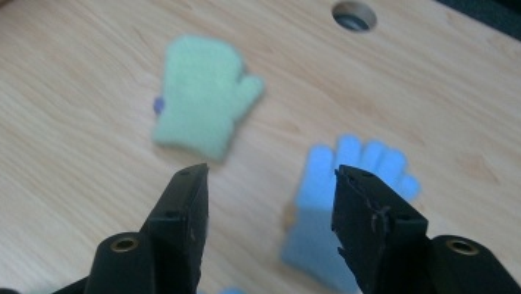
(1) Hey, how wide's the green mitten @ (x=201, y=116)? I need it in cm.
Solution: 7.5 centimeters
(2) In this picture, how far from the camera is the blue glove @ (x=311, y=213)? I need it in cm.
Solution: 23.2 centimeters
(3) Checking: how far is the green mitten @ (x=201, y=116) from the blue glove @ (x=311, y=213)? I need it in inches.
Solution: 4.4 inches
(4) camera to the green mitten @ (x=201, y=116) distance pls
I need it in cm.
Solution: 24.7 centimeters
